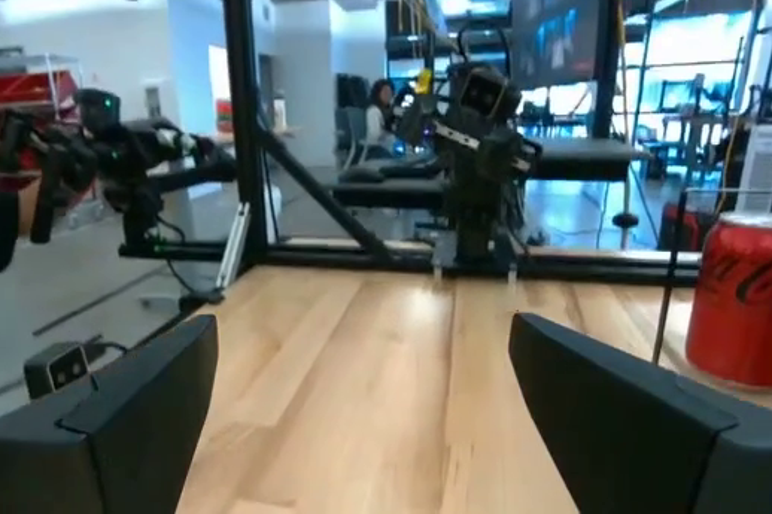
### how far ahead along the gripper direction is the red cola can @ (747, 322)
Estimated 20.4 centimetres.

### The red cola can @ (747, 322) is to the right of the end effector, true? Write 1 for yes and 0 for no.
1

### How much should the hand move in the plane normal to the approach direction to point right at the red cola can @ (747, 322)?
Shift 28.8 centimetres right and 11.2 centimetres down.

